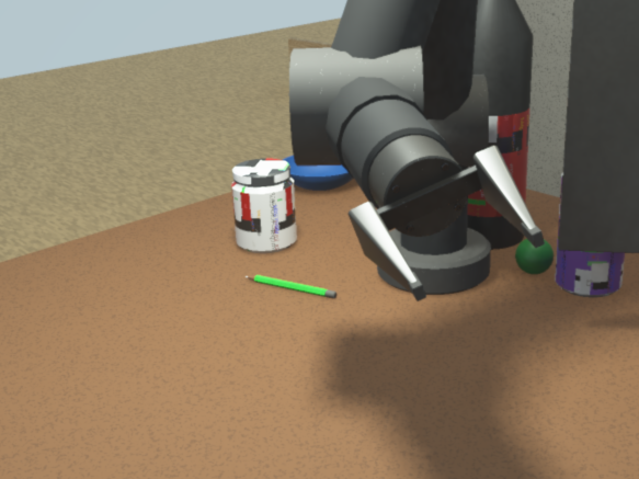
[INFO] the jar at <263, 205> vs the point at <392, 227> nearer camera: the point at <392, 227>
[INFO] the pencil at <294, 286> range from camera: 937 mm
[INFO] camera range to the point at <492, 209>: 1000 mm
[INFO] the ball at <534, 257> depth: 929 mm
[INFO] the point at <134, 311> camera distance: 912 mm
[INFO] farther of the point at <252, 294> and the point at <533, 466>: the point at <252, 294>
[INFO] the point at <595, 112> distance to camera: 752 mm
[INFO] distance from camera to the point at <443, 269>: 902 mm
